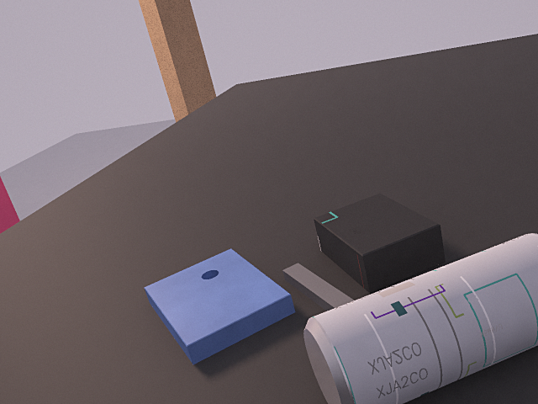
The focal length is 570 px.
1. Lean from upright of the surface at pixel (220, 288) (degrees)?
approx. 90°
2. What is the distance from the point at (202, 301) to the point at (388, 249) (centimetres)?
approx. 13.0 centimetres
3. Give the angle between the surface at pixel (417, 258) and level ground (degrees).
approx. 90°
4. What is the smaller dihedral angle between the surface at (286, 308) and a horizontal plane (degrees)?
approx. 90°
